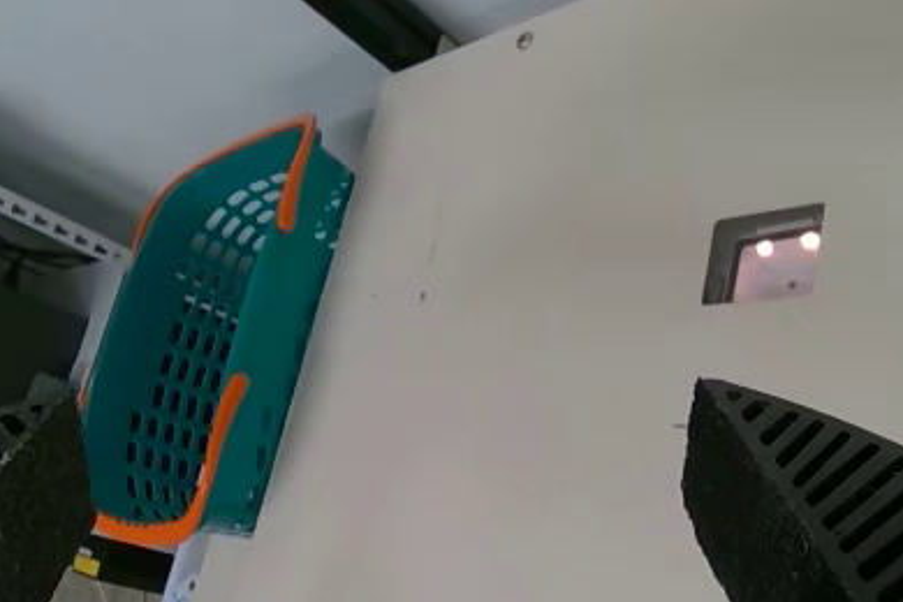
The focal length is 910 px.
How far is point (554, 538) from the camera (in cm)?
51.3
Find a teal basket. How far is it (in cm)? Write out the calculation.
Pixel: (193, 383)
Endpoints: (146, 545), (264, 133)
Apparent span = √((264 − 146)² + (545 − 133)²) = 429 px
True span ≈ 39.6 cm
Depth = focal length × true span / apparent span = 910 × 39.6 / 429 = 84.0 cm
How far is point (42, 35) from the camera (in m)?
1.00
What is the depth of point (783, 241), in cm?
46.9
